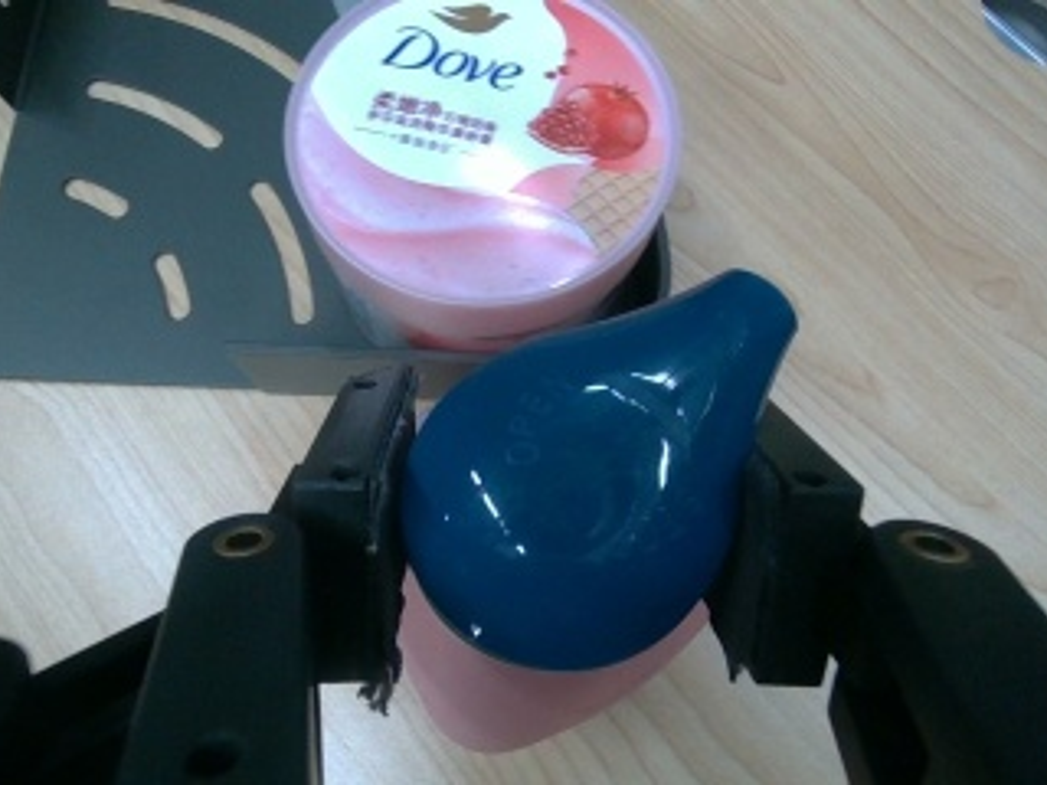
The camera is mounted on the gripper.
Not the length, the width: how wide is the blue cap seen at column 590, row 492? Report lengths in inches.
1.7
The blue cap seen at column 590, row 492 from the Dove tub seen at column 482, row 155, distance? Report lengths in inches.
4.4
